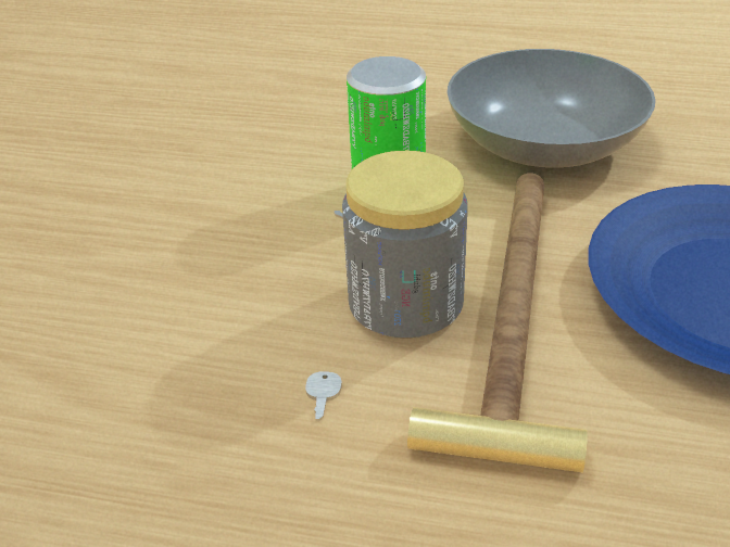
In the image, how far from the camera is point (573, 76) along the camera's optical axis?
2.945ft

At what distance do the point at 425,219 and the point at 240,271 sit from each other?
0.200 m

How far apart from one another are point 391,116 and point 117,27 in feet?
1.826

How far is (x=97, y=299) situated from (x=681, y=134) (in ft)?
1.897

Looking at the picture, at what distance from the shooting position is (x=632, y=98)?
0.847m

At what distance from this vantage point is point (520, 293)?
25.20 inches

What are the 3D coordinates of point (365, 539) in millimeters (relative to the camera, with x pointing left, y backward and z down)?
(0, -510, 156)

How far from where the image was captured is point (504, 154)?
0.789 metres

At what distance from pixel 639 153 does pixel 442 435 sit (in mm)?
427

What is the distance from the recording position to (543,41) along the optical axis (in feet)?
3.429

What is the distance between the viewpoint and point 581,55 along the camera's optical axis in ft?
2.917

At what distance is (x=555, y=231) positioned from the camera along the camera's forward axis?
0.741 m

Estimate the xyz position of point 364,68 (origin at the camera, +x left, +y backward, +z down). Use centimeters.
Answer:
(0.0, -72.3, -17.0)

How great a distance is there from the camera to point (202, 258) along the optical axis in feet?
2.394

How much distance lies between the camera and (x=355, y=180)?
603 mm

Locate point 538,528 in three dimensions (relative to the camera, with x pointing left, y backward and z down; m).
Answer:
(-0.103, -0.511, 0.151)
